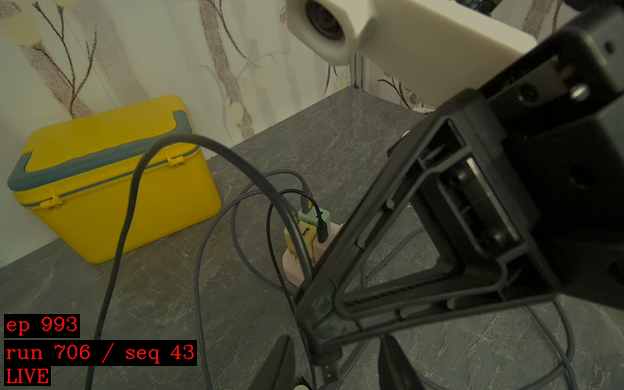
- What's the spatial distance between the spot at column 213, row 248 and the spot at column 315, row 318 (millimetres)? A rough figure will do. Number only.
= 394
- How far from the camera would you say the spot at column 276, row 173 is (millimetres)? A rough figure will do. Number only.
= 563
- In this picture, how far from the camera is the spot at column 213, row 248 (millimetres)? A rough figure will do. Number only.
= 452
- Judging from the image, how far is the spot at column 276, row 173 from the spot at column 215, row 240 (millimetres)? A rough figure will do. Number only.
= 168
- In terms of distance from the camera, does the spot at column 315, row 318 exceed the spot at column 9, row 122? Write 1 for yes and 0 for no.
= 0
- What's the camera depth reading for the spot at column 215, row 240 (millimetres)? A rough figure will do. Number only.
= 462
